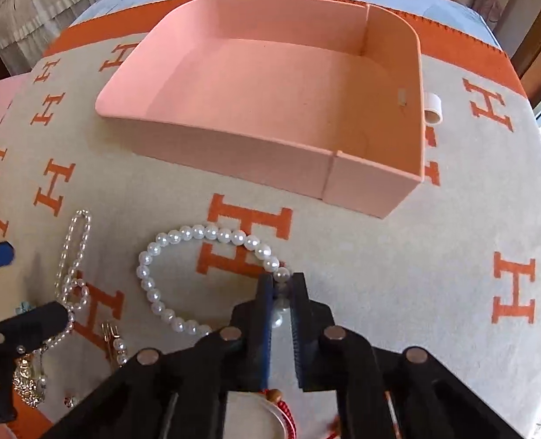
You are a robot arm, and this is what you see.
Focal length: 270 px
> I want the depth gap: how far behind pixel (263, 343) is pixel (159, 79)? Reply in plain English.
Depth difference is 3.5 inches.
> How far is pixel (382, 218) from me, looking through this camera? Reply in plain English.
Roughly 5.3 inches from the viewpoint.
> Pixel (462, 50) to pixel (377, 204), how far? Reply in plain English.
Roughly 8.5 inches.
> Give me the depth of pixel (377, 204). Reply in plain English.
Close to 4.8 inches.
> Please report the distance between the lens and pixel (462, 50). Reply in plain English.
Around 6.8 inches.
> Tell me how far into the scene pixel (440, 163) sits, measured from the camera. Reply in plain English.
About 5.5 inches from the camera.
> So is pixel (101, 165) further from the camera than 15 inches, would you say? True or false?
False.
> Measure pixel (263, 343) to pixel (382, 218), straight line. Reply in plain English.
Roughly 3.7 inches.
